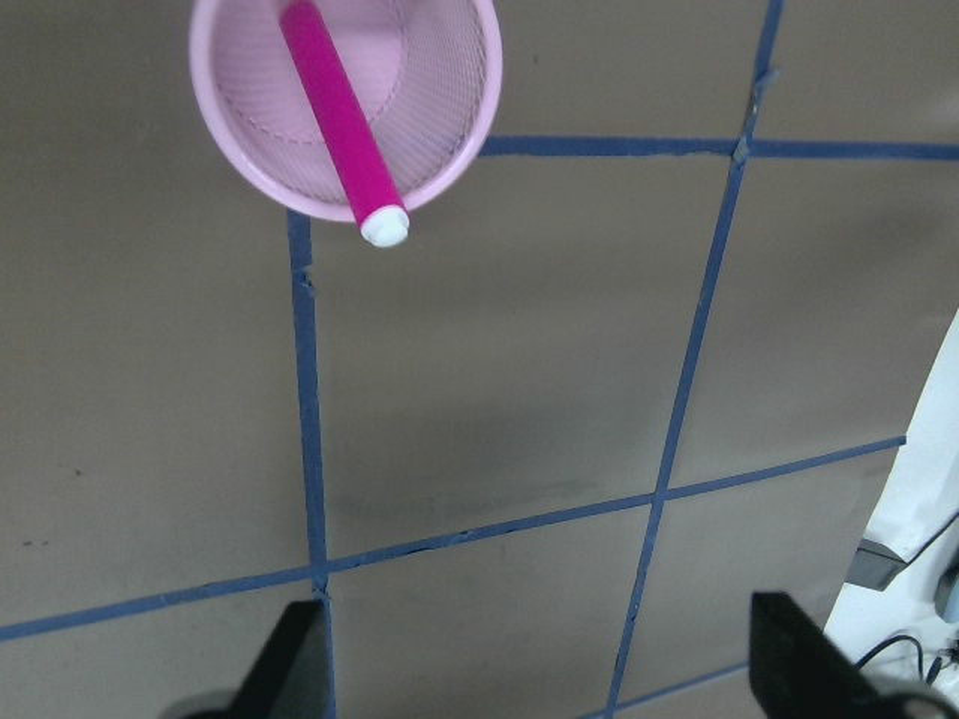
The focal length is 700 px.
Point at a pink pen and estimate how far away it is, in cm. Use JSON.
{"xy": [381, 216], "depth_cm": 20.6}
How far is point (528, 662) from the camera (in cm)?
53.2
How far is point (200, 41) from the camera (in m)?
0.18
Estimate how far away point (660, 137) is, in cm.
36.1
